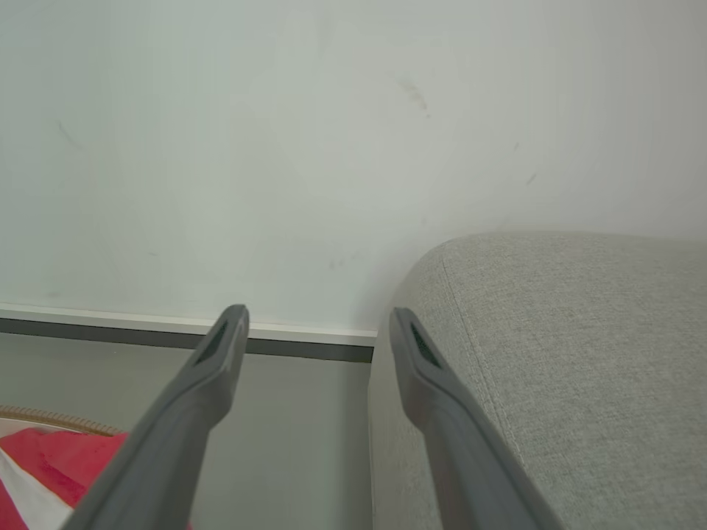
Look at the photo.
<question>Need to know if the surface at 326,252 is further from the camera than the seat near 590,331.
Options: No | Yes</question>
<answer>Yes</answer>
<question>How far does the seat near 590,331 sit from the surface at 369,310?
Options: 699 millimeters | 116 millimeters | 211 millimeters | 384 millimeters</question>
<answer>384 millimeters</answer>
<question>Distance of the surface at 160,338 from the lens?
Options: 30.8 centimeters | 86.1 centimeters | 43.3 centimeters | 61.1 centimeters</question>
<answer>61.1 centimeters</answer>
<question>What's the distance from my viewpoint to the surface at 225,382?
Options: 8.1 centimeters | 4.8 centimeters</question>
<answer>8.1 centimeters</answer>
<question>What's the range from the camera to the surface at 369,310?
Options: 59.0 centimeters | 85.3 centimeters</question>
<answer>59.0 centimeters</answer>
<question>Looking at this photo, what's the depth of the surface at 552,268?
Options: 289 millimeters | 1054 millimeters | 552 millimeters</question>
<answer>289 millimeters</answer>
